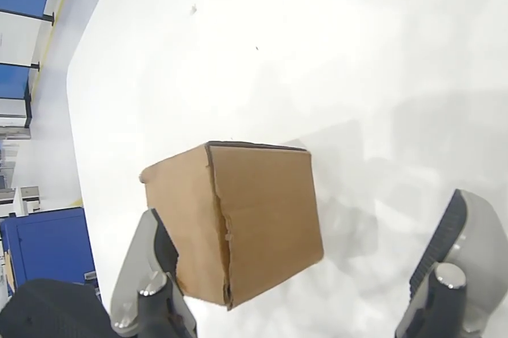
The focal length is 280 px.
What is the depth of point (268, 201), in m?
0.157
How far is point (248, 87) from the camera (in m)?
0.225
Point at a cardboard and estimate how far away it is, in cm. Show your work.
Position in the image: (238, 209)
Edge pixels: (214, 141), (271, 287)
Size in pixels = √((271 - 214)² + (287 - 141)²) = 157 px
Physical size ≈ 8.4 cm
Depth = focal length · physical size / size in pixels = 280 · 8.4 / 157 = 15.0 cm
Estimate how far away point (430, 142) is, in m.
0.143
